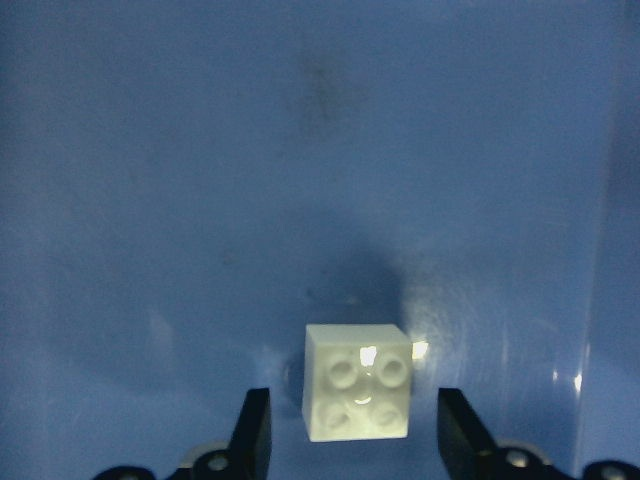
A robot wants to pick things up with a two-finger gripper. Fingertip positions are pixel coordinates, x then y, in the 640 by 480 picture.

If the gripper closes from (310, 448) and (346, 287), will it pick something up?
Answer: Yes

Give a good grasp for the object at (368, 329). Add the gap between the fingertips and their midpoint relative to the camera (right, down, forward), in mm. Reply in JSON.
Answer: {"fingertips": [[271, 372], [426, 370]], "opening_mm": 55, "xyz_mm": [10, 46, 159]}

